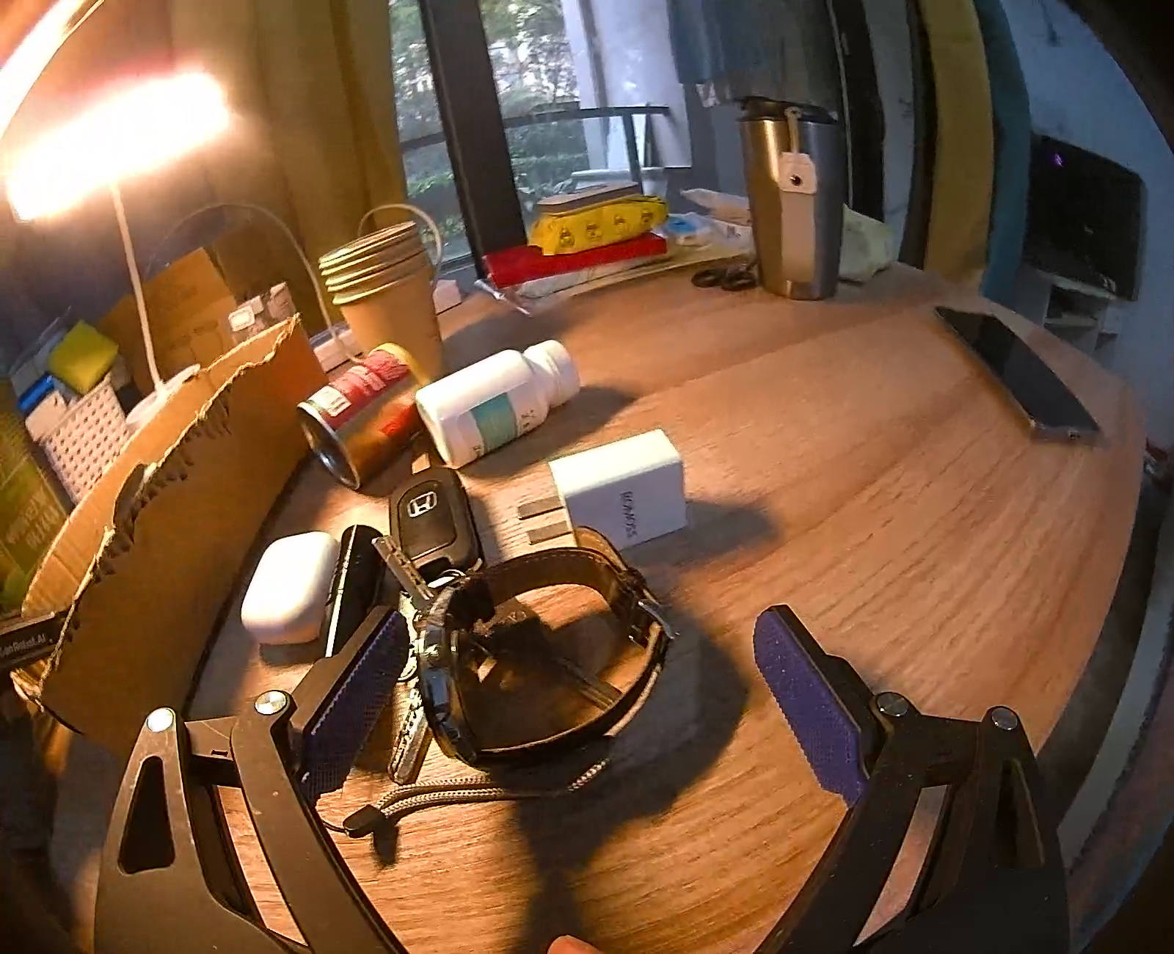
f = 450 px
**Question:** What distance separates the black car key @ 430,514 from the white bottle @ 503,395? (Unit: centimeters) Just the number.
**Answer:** 6.6

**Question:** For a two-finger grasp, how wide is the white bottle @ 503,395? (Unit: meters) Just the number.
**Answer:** 0.040

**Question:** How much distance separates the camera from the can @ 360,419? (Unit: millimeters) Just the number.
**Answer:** 201

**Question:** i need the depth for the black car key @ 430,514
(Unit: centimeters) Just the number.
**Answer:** 16.9

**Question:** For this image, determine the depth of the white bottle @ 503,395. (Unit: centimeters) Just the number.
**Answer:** 20.2

